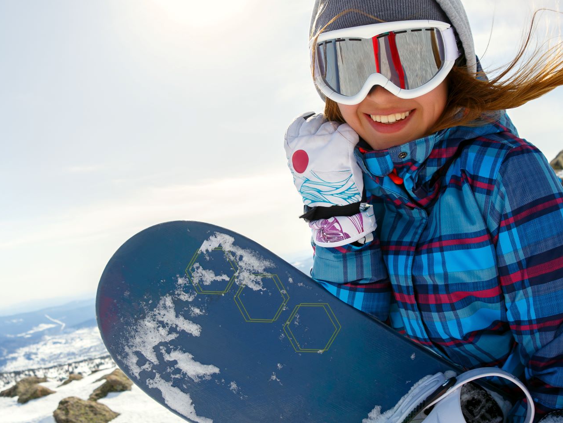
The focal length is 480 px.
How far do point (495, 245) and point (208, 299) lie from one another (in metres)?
1.15

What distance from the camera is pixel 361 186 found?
1.52 meters

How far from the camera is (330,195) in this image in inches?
60.3

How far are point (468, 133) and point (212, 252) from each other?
1.10 m

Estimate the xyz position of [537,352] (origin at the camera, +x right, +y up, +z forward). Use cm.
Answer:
(66, -36, 123)

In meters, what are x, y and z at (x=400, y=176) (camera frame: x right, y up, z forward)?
(0.36, 0.11, 1.45)

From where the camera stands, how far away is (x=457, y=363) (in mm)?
1580

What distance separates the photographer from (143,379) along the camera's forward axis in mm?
1980

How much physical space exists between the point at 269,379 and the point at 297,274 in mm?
413

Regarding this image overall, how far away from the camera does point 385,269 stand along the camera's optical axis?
66.5 inches

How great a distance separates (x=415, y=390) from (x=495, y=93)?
96 cm

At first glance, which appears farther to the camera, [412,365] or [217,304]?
[217,304]

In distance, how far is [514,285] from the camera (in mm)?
1241

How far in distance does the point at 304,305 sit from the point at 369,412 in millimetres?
434

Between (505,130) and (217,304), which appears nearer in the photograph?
(505,130)

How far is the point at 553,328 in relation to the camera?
119 centimetres

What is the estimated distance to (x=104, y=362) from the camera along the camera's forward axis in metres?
17.6

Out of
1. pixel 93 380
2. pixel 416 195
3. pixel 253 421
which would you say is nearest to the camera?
pixel 416 195

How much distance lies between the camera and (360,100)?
4.75 feet

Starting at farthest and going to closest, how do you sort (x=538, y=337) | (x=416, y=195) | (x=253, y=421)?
(x=253, y=421) → (x=416, y=195) → (x=538, y=337)

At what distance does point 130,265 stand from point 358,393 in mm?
1039

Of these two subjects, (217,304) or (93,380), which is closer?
(217,304)

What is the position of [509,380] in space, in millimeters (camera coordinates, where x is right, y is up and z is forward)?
(591, -434, 1229)
